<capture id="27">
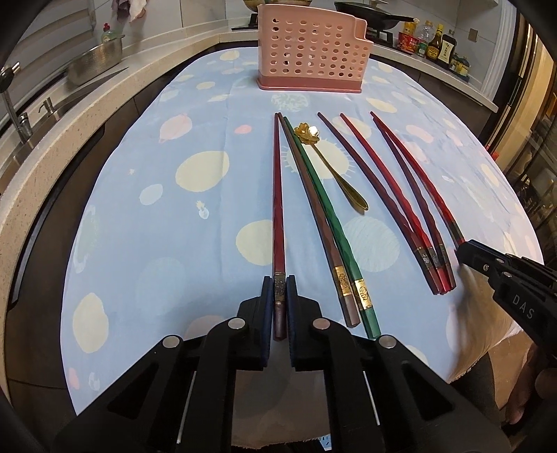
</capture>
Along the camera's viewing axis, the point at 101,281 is 119 mm out.
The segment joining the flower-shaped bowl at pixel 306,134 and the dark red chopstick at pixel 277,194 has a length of 83 mm.
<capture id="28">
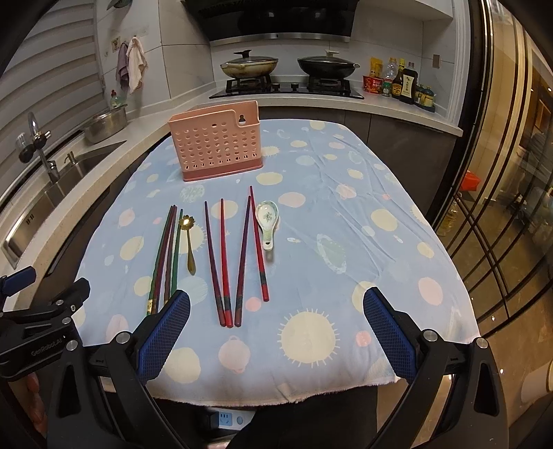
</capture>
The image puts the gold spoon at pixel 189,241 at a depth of 323 mm.
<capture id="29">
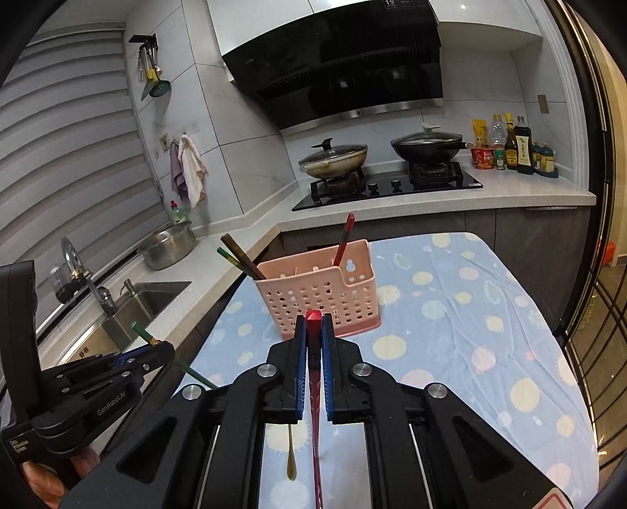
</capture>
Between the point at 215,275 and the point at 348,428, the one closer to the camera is the point at 348,428.
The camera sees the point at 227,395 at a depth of 66 mm.
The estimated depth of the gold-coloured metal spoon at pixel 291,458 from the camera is 238 mm.
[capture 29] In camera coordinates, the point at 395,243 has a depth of 609 mm.
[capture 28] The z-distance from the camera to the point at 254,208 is 371 mm.
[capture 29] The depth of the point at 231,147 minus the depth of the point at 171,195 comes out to -140 mm.
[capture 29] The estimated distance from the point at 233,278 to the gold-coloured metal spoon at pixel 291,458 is 517 mm.
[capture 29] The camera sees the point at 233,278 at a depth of 666 mm.
